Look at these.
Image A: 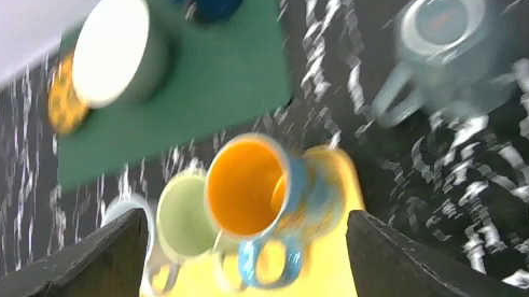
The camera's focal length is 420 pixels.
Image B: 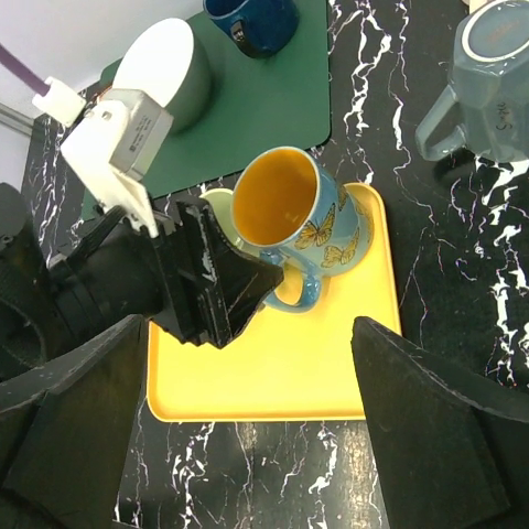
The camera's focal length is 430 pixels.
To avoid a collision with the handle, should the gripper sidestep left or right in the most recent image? Left.
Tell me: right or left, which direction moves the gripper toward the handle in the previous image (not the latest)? Right.
